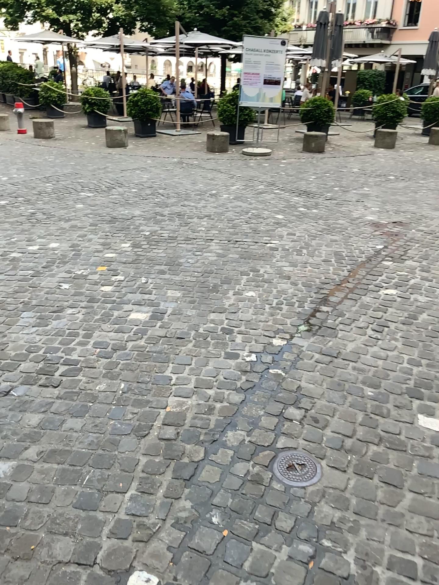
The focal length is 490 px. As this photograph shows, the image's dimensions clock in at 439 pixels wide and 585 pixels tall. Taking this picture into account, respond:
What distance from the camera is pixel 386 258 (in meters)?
4.48

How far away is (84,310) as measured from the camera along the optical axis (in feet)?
11.1

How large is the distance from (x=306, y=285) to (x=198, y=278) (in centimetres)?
87

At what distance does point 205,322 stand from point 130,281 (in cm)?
95

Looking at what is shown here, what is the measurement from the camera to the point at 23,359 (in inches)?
111

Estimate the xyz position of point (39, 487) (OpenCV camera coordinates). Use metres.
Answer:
(-0.70, 0.78, 1.88)

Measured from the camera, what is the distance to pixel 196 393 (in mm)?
2523

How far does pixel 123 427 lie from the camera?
2.24m

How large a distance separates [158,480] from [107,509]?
9.0 inches

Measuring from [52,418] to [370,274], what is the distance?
2.88 metres

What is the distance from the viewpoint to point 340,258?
4.48m

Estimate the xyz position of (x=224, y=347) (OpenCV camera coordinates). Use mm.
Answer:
(33, 373, 2963)

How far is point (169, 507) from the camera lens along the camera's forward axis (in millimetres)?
1820

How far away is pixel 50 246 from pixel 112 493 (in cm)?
328

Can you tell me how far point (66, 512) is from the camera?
5.83 ft

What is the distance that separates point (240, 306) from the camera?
139 inches

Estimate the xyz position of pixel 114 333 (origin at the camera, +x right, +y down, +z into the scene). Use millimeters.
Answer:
(-662, 302, 3088)
